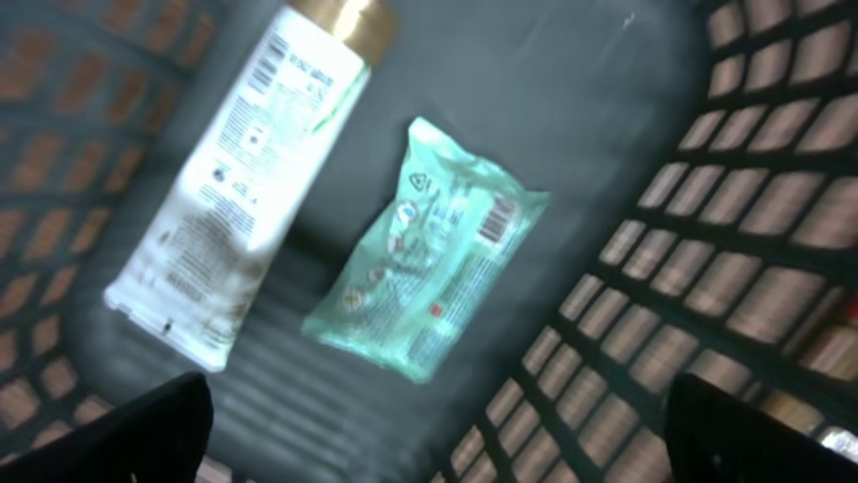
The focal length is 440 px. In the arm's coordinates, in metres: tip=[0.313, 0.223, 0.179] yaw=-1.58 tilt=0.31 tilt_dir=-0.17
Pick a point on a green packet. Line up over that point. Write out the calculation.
Green packet: pixel (436, 248)
Going straight down, the gripper lands at: (415, 265)
Error right in the image ≈ 0.012 m
Error up in the image ≈ 0.009 m
Image right, in the arm's axes = (cos(yaw), sin(yaw)) = (cos(-1.58), sin(-1.58)) = (-0.009, -1.000)
Image up, in the arm's axes = (-sin(yaw), cos(yaw)) = (1.000, -0.009)
Move = error right × image right + error up × image up = 0.012 × (-0.009, -1.000) + 0.009 × (1.000, -0.009) = (0.009, -0.012) m
New position = tip + move = (0.313, 0.223) + (0.009, -0.012) = (0.322, 0.211) m
Distance to move = √(0.009² + (-0.012)²) = 0.015 m
Lined up already (within 0.02 m)? 0.015 < 0.02, so yes
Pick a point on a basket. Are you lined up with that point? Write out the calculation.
Basket: pixel (707, 273)
Going straight down, the gripper lands at: (415, 265)
Error right in the image ≈ 0.116 m
Error up in the image ≈ 0.011 m
Image right, in the arm's axes = (cos(yaw), sin(yaw)) = (cos(-1.58), sin(-1.58)) = (-0.009, -1.000)
Image up, in the arm's axes = (-sin(yaw), cos(yaw)) = (1.000, -0.009)
Move = error right × image right + error up × image up = 0.116 × (-0.009, -1.000) + 0.011 × (1.000, -0.009) = (0.010, -0.116) m
New position = tip + move = (0.313, 0.223) + (0.010, -0.116) = (0.323, 0.107) m
Distance to move = √(0.010² + (-0.116)²) = 0.116 m
Lined up (within 0.02 m)? 0.116 ≥ 0.02, so no
